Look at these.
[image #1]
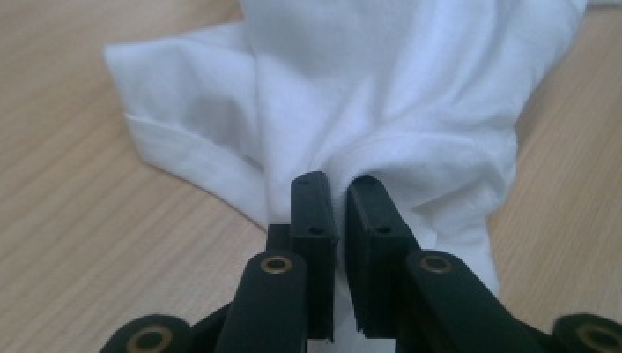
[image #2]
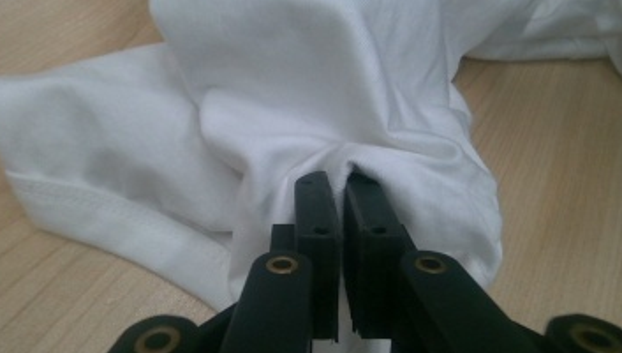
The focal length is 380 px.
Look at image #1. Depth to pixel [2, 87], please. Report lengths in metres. 0.161 m
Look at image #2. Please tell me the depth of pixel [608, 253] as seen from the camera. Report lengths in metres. 0.146 m
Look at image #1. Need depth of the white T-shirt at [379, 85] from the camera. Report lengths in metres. 0.122 m
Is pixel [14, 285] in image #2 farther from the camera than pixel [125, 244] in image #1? No
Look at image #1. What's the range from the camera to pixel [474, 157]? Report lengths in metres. 0.111 m
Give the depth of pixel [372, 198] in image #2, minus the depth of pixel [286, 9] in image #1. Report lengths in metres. -0.042 m
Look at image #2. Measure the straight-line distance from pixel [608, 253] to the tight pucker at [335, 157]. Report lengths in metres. 0.119 m
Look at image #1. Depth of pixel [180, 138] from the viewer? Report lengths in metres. 0.142 m
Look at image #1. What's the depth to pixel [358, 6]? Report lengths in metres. 0.132 m
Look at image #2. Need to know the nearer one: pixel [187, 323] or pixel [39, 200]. Pixel [187, 323]
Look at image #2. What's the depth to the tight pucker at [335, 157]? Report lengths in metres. 0.099 m
